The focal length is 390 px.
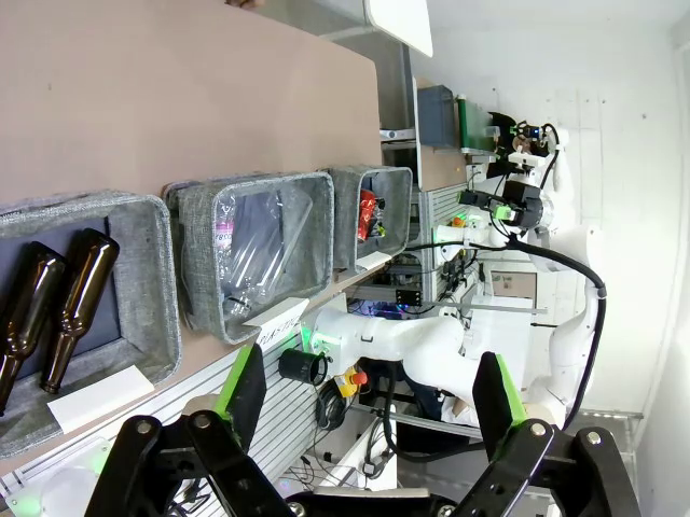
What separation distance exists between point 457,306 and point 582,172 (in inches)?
73.67

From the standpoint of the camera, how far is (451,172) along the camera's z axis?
224.3 cm

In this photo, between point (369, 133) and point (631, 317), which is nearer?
point (369, 133)

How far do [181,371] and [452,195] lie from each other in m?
2.041

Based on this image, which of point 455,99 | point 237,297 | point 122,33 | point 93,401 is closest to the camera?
point 93,401

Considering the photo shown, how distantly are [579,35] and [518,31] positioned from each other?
0.551m

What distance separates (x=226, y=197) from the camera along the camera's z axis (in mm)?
599

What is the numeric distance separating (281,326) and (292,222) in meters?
0.200

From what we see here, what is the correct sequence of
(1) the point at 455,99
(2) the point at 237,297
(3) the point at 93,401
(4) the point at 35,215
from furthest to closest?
1. (1) the point at 455,99
2. (2) the point at 237,297
3. (3) the point at 93,401
4. (4) the point at 35,215

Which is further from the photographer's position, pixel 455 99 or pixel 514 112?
pixel 514 112

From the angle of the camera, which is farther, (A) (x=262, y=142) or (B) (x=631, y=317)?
(B) (x=631, y=317)

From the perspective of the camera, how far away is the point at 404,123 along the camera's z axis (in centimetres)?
313.7

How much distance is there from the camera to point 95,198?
0.355 metres

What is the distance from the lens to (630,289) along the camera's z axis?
2789 millimetres

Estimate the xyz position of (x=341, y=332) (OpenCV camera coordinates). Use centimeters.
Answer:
(-1.1, 18.3, 103.7)

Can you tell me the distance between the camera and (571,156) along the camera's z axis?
281.2cm

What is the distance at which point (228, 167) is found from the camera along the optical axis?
60.5 centimetres

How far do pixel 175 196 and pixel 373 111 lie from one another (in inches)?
27.12

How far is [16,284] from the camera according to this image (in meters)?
0.313

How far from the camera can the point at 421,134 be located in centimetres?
182.5

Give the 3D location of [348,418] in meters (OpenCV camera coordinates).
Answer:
(0.012, 0.531, 1.274)

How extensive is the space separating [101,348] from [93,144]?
25.9cm

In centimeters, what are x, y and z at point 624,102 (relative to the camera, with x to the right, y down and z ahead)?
(231.3, -133.6, 244.8)
